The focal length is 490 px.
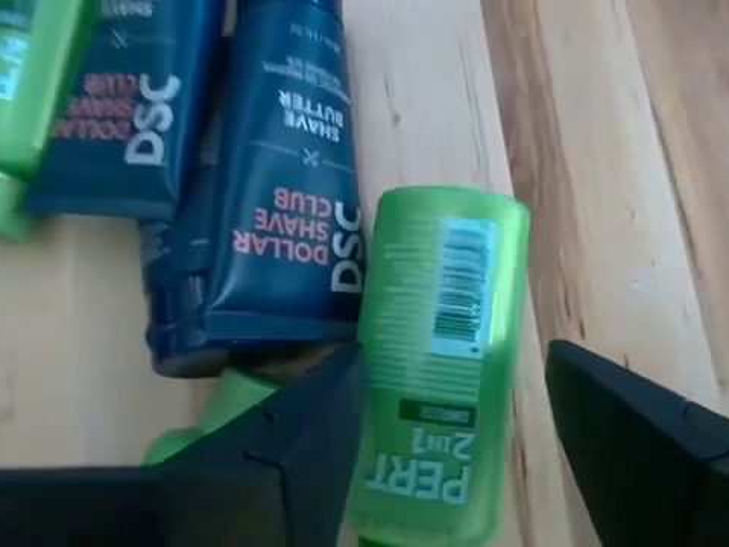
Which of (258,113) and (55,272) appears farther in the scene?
(55,272)

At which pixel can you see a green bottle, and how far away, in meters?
(438,328), 0.107 meters

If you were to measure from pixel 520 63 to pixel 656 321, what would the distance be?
8.4cm

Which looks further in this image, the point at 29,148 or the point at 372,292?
the point at 29,148

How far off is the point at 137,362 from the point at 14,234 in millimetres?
47

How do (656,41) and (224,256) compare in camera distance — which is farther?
(656,41)

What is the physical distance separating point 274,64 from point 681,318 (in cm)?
12.3

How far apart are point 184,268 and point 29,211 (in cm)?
5.3

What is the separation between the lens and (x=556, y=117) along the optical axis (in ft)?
0.45

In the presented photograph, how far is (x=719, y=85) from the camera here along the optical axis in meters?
0.13

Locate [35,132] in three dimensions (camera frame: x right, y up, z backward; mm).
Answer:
(-86, 37, -138)

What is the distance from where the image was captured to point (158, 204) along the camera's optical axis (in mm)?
122

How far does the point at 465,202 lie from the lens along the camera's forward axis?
113 mm

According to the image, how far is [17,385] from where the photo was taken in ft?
0.48

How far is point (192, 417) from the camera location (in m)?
0.14

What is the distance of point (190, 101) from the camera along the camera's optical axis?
12.7 centimetres

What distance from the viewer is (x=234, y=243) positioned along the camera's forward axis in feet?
0.37

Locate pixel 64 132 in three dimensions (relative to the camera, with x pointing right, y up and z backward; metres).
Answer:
(-0.076, 0.036, -0.134)
